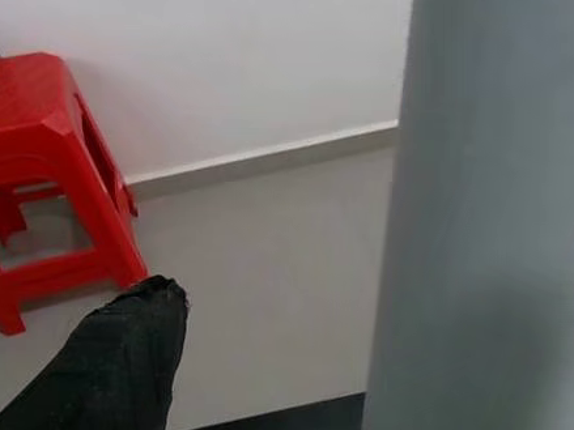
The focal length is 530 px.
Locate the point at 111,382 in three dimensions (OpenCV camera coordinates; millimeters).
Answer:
(-23, 22, 69)

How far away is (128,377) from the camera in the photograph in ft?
0.242

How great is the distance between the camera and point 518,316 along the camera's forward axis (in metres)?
0.043

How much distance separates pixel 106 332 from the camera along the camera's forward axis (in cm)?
7.9

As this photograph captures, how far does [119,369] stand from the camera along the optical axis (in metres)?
0.072

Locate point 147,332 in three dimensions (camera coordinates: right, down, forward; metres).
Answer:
(-0.022, 0.018, 0.082)

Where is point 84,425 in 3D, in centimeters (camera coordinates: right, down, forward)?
(-2.5, 2.6, 6.3)

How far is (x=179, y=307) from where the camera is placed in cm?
10.2

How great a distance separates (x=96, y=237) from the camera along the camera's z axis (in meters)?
1.058

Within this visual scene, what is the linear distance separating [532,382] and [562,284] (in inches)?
0.41

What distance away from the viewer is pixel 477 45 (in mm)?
42

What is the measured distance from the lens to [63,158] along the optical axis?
3.166 feet

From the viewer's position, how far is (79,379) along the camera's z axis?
6.8 cm
